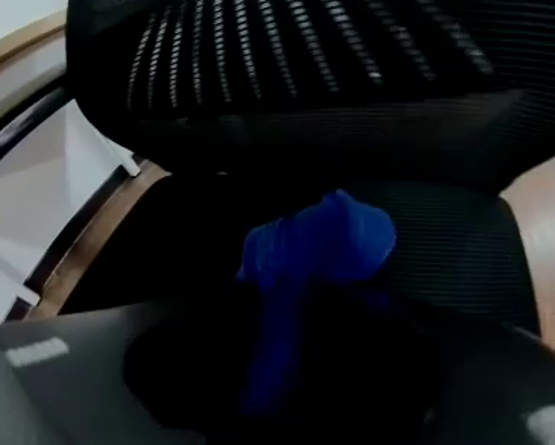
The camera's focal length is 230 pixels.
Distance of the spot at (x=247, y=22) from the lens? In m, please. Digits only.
0.123

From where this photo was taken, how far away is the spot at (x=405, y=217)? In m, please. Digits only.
0.198

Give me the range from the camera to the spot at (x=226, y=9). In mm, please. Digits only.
121

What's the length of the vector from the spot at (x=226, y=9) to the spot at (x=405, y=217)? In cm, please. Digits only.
23.4

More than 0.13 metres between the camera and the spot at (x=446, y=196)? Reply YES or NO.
YES.

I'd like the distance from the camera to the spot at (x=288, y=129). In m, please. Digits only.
0.191

